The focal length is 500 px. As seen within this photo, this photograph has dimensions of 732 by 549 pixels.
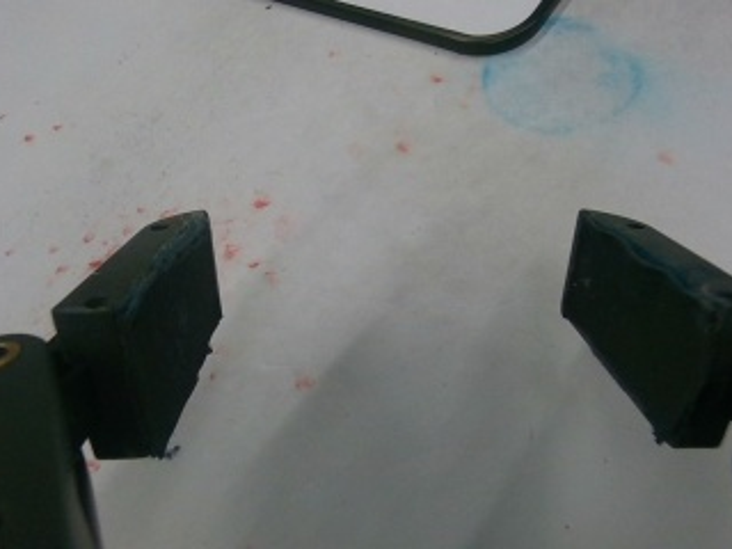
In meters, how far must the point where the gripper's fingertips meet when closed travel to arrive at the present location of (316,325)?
0.031

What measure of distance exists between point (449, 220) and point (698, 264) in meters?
0.065

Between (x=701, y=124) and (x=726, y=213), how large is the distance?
28 millimetres

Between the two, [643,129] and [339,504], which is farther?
[643,129]

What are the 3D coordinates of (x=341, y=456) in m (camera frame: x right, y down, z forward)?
(-0.005, 0.041, 0.111)

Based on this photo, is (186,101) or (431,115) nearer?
(431,115)

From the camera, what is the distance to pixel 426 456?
0.107 meters

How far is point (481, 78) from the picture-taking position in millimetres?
154

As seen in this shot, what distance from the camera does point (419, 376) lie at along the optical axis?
0.379ft

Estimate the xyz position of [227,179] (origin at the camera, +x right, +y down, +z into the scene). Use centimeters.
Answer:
(-4.4, -3.0, 15.7)

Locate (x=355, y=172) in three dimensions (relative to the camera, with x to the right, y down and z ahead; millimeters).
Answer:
(-3, -30, 148)

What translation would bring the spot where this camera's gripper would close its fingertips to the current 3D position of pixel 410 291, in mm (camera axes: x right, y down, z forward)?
(6, 9, 18)

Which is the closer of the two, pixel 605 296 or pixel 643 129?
pixel 605 296

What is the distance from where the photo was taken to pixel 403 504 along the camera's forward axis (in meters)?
0.104

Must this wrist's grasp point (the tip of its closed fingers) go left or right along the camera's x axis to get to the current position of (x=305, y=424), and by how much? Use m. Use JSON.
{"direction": "left", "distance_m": 0.019}

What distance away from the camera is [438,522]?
0.331ft

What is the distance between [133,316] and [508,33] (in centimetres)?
14.0

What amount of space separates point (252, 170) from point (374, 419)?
0.088 metres

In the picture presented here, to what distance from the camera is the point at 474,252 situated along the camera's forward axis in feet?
0.417

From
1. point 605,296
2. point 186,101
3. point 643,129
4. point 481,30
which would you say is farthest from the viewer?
point 186,101

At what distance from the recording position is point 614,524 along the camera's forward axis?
94 mm

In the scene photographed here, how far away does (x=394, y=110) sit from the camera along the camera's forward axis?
0.511 feet

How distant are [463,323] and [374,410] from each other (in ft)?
0.097

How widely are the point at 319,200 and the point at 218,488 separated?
0.264 ft

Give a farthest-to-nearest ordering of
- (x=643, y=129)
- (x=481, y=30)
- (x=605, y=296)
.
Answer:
(x=481, y=30) → (x=643, y=129) → (x=605, y=296)

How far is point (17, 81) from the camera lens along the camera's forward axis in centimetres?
21.0

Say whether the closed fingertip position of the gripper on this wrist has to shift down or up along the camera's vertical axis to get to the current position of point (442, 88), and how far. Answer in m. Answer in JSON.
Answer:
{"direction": "up", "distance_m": 0.054}
